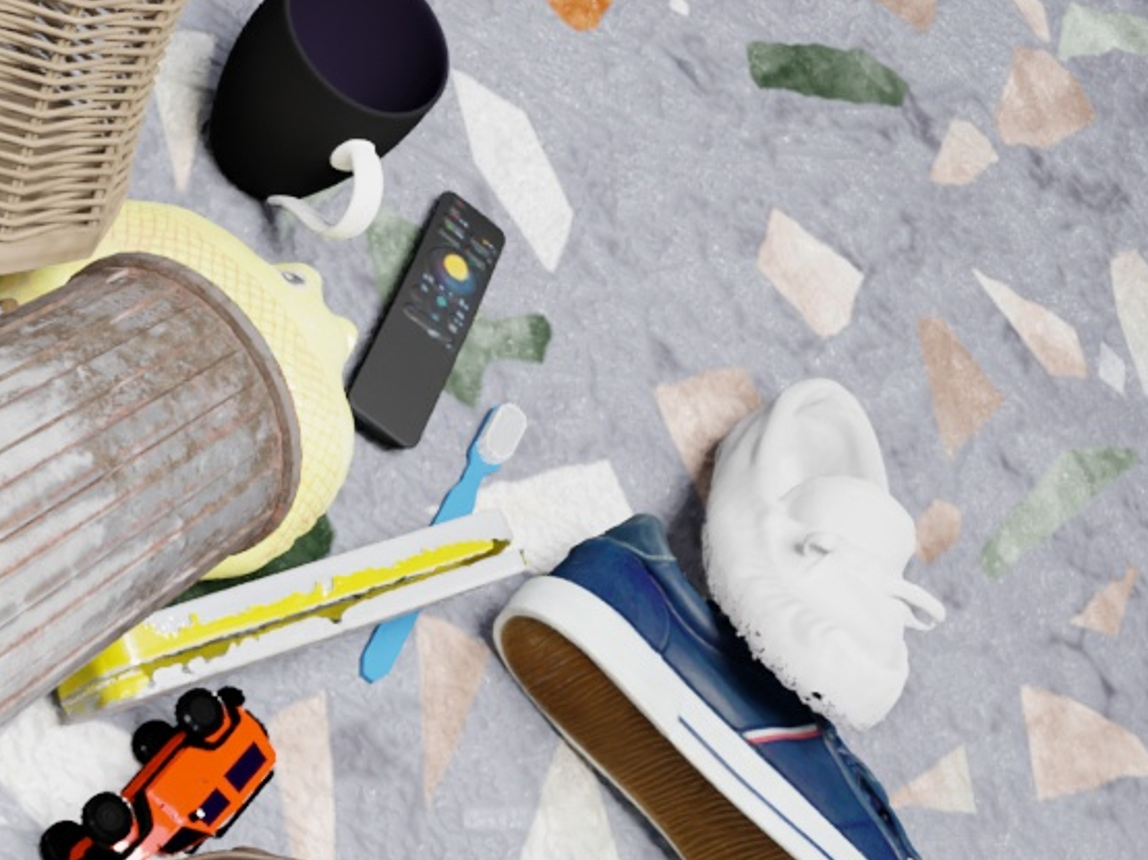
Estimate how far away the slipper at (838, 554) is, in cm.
87.2
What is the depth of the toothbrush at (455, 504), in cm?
85.9
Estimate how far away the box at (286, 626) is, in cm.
76.9
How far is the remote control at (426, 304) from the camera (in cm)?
89.2
